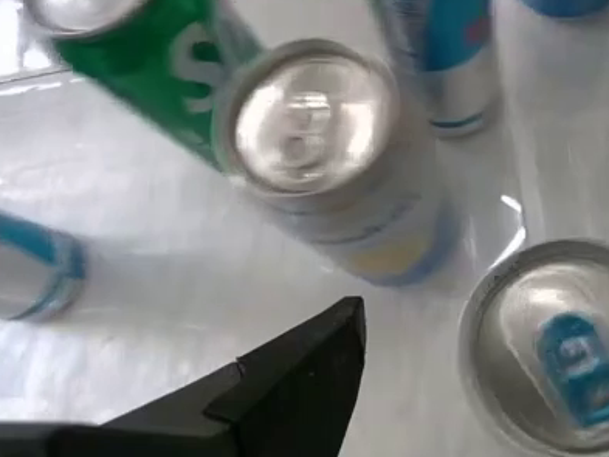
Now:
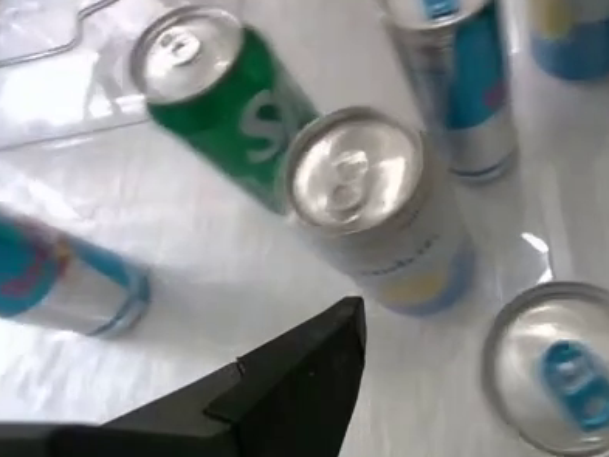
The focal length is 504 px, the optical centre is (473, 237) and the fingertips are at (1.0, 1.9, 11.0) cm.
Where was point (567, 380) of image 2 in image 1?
[571, 361]
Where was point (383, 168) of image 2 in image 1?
[348, 115]
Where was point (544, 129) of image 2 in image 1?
[529, 76]
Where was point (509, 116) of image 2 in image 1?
[492, 56]
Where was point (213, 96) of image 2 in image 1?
[131, 29]
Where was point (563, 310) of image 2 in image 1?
[566, 275]
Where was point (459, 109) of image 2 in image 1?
[436, 45]
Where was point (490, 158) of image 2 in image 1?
[472, 106]
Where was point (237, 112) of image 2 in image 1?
[166, 50]
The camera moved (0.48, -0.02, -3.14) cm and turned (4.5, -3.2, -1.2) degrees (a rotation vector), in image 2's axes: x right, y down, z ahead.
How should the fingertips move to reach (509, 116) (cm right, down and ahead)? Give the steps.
In image 1: (492, 56)
Lens distortion: small
Without the rotation = (492, 56) rotated by (-4.5, 3.2, 1.2) degrees = (523, 100)
Disparity in y = 100 - 116 = -16 px
Pixels from centre = 100 - 237 = -137 px
Depth = (focal length * move down - pixels from centre * move ahead) / disparity = (504 * (-0.02) - (-137) * (-3.14)) / (-16) = (-10.08 - 430.18) / (-16) = -440.26 / (-16) = 27.5 cm
Right of the camera = (x - centre x) * depth / focal length = (509 - 473) * 27.5 / 504 = 2.0 cm
Down from the camera = (y - centre y) * depth / focal length = (116 - 237) * 27.5 / 504 = -6.6 cm
From the fingertips = (right, down, depth) - fingertips = (2.0, -6.6, 27.5) - (1.0, 1.9, 11.0) = (1.0, -8.5, 16.5) cm
Between the fingers? no
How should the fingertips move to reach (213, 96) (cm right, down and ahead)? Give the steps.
In image 1: (131, 29)
Lens distortion: small
Without the rotation = (131, 29) rotated by (-4.5, 3.2, 1.2) degrees = (183, 74)
Disparity in x = 183 - 213 = -30 px
Pixels from centre = 183 - 473 = -290 px
Depth = (focal length * move right - pixels from centre * move ahead) / disparity = (504 * 0.48 - (-290) * (-3.14)) / (-30) = (241.92 - 910.6) / (-30) = -668.68 / (-30) = 22.3 cm
Right of the camera = (x - centre x) * depth / focal length = (213 - 473) * 22.3 / 504 = -11.5 cm
Down from the camera = (y - centre y) * depth / focal length = (96 - 237) * 22.3 / 504 = -6.2 cm
From the fingertips = (right, down, depth) - fingertips = (-11.5, -6.2, 22.3) - (1.0, 1.9, 11.0) = (-12.5, -8.1, 11.3) cm
Between the fingers? no
